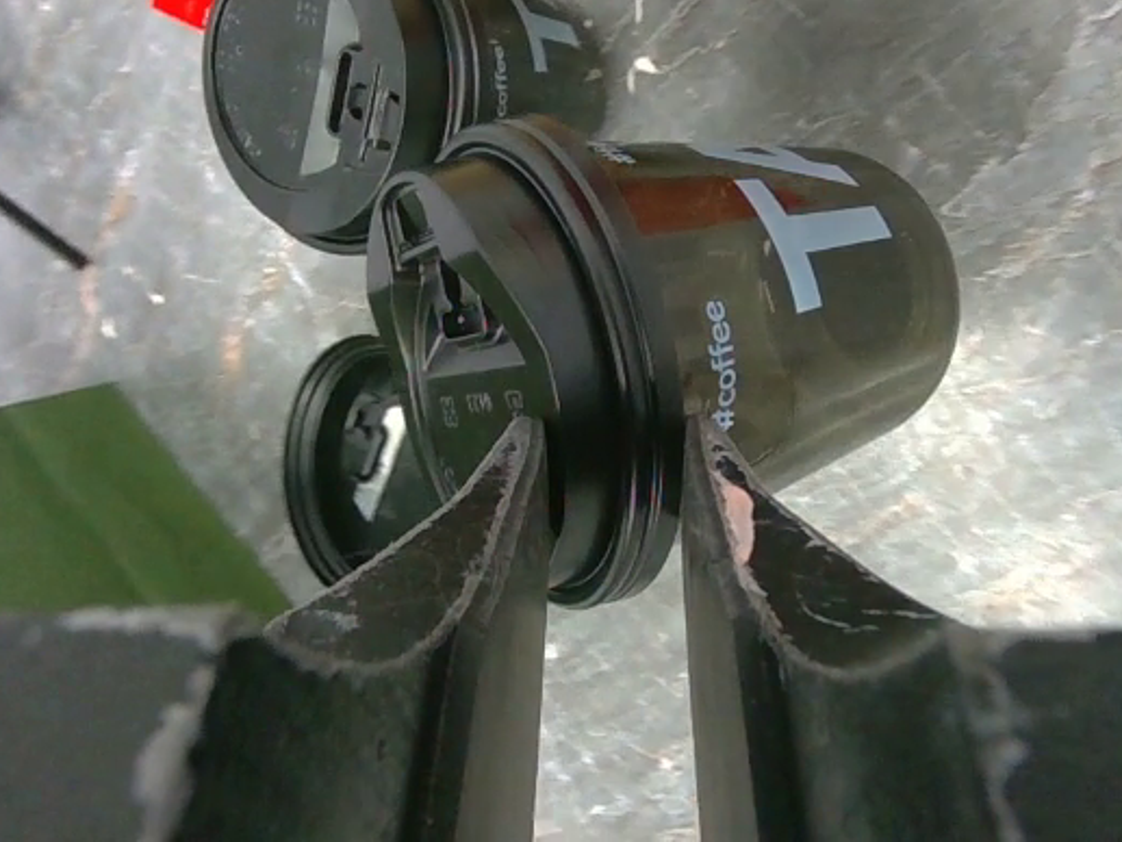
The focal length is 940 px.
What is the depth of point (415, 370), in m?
0.17
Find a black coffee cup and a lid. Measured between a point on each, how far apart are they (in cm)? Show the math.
Black coffee cup: at (630, 287), depth ≈ 13.6 cm
Lid: at (361, 495), depth ≈ 34.2 cm
Difference across the image ≈ 11.9 cm
Depth difference = 34.2 − 13.6 = 20.6 cm
Distance = √(difference across the image² + depth difference²) = √(11.9² + 20.6²) = 23.8 cm
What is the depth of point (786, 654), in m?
0.06
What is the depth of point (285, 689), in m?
0.04
